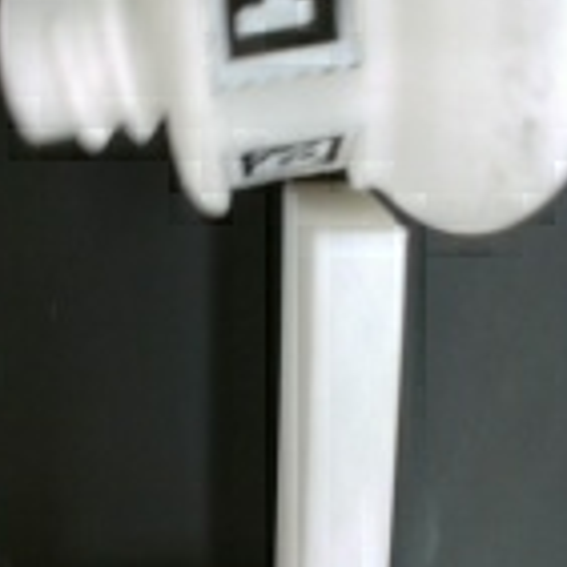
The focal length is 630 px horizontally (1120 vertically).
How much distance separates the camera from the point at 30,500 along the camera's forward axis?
158mm

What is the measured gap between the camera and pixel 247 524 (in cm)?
17.1

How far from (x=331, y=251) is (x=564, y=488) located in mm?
101

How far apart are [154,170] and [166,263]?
0.043 feet

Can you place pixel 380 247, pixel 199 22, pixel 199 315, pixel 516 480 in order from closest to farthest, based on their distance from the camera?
1. pixel 199 22
2. pixel 380 247
3. pixel 199 315
4. pixel 516 480

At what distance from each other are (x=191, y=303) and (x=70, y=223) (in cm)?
3.1

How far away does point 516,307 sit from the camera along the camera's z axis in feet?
0.583

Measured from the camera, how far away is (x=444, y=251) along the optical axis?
17.1 cm

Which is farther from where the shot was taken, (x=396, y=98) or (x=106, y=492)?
(x=106, y=492)

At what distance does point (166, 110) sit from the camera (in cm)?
11.7

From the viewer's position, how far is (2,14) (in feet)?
0.391

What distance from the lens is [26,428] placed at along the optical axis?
0.507ft

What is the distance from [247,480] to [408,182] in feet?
0.233

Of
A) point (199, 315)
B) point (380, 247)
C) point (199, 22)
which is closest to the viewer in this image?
point (199, 22)

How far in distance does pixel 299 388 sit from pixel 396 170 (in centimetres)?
3.7

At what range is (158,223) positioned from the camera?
0.154 metres

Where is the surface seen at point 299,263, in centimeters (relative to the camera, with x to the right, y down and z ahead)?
(0.4, -0.2, 13.9)

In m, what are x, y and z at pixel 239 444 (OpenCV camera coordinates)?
(-0.012, 0.024, 0.167)

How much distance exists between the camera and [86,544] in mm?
162

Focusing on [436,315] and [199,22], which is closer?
[199,22]

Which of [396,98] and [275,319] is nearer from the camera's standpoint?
[396,98]

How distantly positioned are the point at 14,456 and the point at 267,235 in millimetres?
69

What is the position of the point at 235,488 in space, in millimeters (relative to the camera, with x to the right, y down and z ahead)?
(-13, 31, 168)
